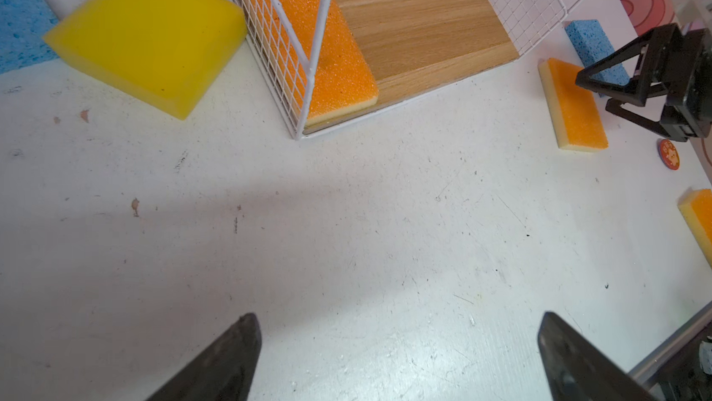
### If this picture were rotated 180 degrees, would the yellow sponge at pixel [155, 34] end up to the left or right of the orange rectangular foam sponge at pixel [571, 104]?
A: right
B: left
A

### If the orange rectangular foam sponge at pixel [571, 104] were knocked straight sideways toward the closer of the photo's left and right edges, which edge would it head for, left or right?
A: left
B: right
B

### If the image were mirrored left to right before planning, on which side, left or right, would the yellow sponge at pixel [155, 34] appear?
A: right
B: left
A

